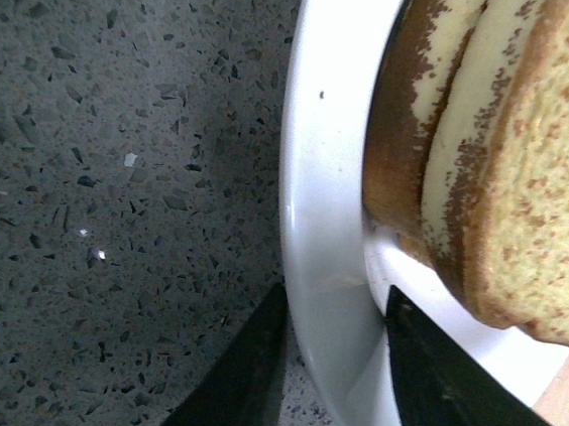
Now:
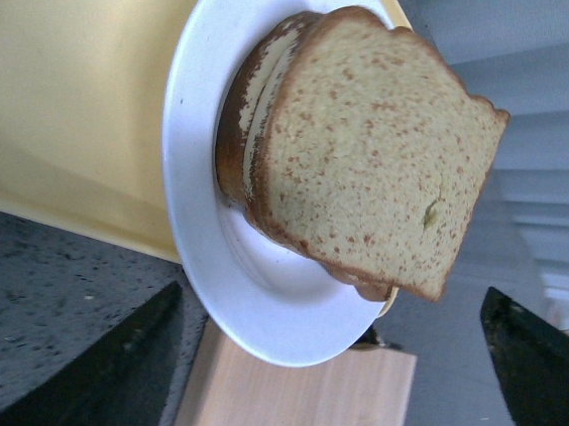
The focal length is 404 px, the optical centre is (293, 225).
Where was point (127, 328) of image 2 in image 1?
on the gripper
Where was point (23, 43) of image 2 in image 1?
out of view
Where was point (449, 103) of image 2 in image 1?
out of view
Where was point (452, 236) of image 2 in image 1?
out of view
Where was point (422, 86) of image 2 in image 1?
out of view
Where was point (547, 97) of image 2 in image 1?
out of view
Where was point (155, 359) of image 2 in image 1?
on the gripper
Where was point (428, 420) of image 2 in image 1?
out of view
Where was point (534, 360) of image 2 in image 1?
on the gripper
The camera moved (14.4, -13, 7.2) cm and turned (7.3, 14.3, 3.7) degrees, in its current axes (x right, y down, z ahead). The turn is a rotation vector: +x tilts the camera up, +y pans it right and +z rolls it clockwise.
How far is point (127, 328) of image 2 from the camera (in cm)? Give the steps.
Same point in image 1: it moves with the camera, so can't triangulate
Depth by eye ≈ 8.1 cm
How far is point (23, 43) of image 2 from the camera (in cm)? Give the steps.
Same point in image 1: out of view, so can't triangulate
Depth by eye ≈ 12.1 cm
